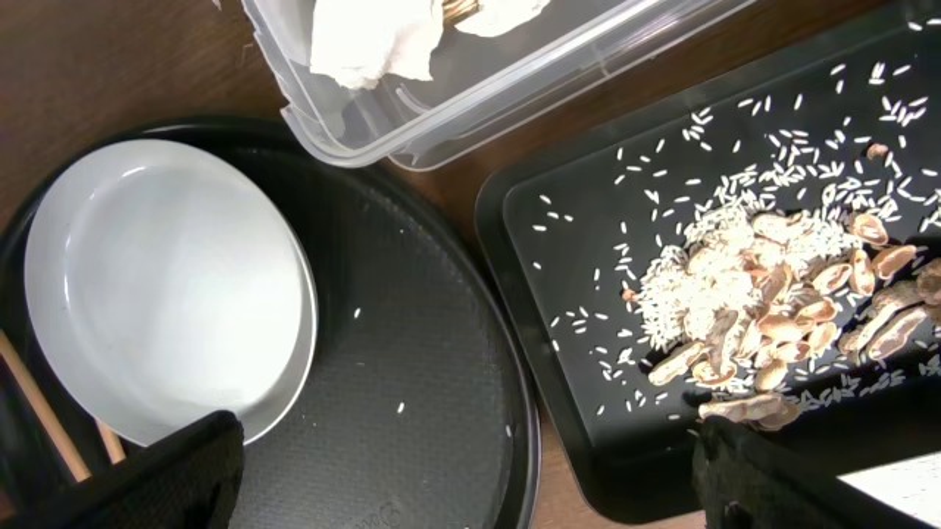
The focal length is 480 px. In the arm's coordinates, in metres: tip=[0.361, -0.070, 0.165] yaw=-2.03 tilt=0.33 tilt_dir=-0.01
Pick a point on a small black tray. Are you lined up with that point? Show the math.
Small black tray: at (628, 447)
Spot straight below the gripper: (513, 287)
Error right in the image ≈ 0.066 m
Error up in the image ≈ -0.089 m
Image right, in the arm's axes = (cos(yaw), sin(yaw)) = (cos(-2.03), sin(-2.03)) = (-0.443, -0.896)
Image up, in the arm's axes = (-sin(yaw), cos(yaw)) = (0.896, -0.443)
Move = error right × image right + error up × image up = 0.066 × (-0.443, -0.896) + (-0.089) × (0.896, -0.443) = (-0.109, -0.020) m
Target = tip + move = (0.361, -0.070) + (-0.109, -0.020) = (0.252, -0.090) m
Length of the move = √((-0.109)² + (-0.020)²) = 0.111 m
Lined up (within 0.02 m)? 0.111 ≥ 0.02, so no
